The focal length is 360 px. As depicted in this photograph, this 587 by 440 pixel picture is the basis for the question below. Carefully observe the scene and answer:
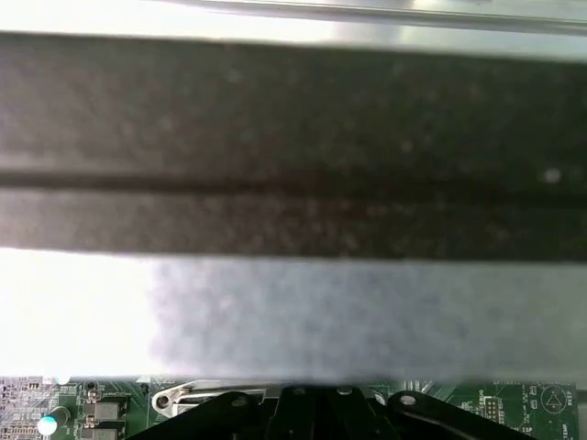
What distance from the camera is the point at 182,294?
116 mm

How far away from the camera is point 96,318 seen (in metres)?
0.11

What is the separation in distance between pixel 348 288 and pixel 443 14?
0.18 meters

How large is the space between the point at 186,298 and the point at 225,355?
0.02 metres

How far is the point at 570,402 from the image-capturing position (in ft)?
0.55

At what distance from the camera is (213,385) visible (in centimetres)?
15.8

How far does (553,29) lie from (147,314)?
26.2 cm

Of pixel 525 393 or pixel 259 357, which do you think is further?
pixel 525 393

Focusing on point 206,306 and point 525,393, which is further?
point 525,393

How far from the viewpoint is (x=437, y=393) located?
16.5 centimetres

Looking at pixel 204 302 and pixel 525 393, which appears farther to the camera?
pixel 525 393

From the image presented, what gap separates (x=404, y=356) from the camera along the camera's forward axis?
117 millimetres

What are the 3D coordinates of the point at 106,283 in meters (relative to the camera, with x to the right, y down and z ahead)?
(-0.059, 0.019, 0.114)

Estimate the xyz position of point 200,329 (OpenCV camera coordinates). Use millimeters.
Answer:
(-30, 33, 115)

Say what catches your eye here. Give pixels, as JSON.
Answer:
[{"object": "case wall", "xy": [294, 137]}]

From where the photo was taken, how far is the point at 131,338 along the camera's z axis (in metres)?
0.11

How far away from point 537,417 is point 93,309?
194mm

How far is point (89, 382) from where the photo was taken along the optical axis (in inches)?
6.24
